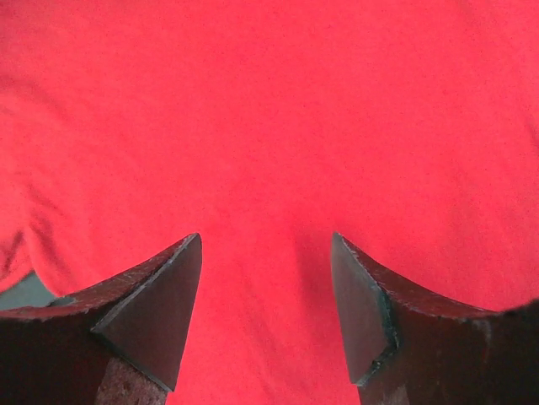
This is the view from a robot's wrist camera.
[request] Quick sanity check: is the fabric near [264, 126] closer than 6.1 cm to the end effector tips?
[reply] no
